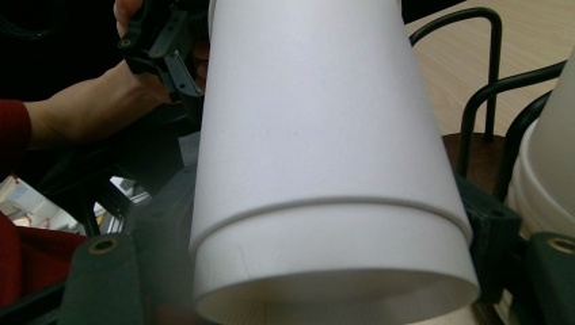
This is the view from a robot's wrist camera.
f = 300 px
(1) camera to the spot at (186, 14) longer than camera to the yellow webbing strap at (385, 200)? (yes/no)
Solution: no yellow webbing strap visible
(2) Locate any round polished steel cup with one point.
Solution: can't see any round polished steel cup
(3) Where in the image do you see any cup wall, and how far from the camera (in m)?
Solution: (319, 149), 0.056 m
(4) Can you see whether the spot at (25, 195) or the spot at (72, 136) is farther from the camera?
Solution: spot at (25, 195)
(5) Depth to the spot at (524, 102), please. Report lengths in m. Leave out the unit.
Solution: 0.296
